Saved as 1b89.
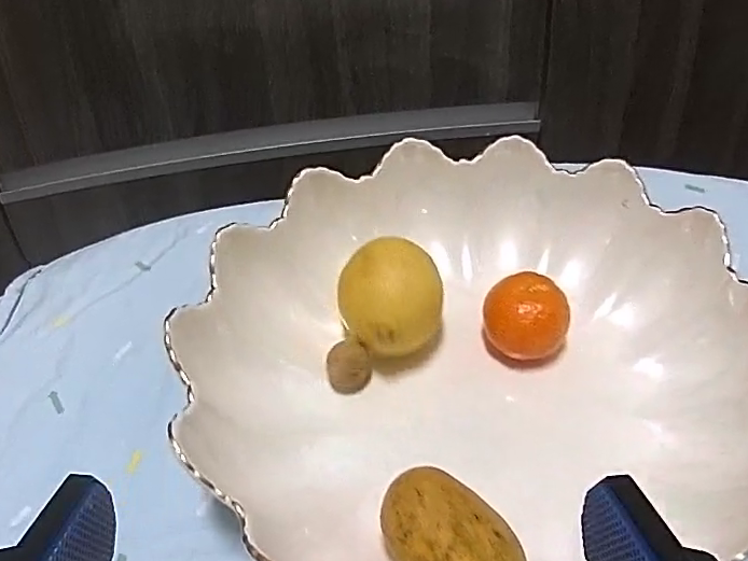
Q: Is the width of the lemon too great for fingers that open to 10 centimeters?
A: No.
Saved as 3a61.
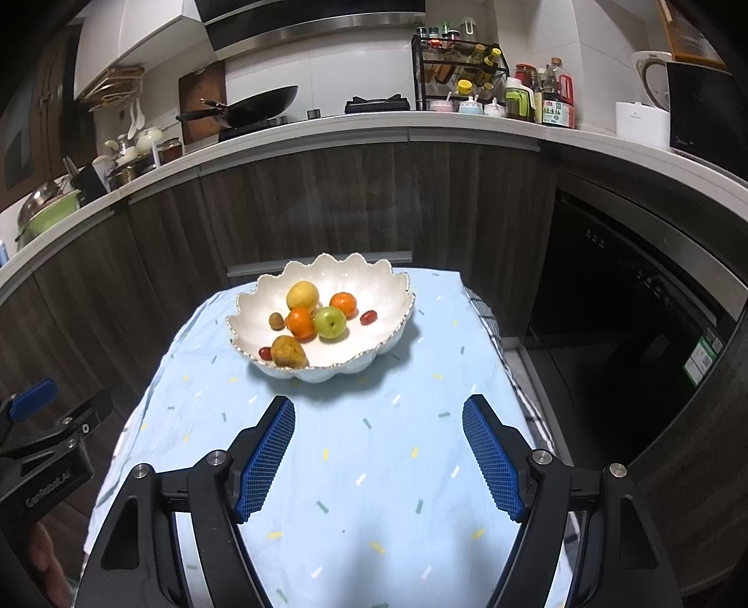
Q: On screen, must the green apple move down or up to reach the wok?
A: up
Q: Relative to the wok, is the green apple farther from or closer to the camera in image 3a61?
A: closer
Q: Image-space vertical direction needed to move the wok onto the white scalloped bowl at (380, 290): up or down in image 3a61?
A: down
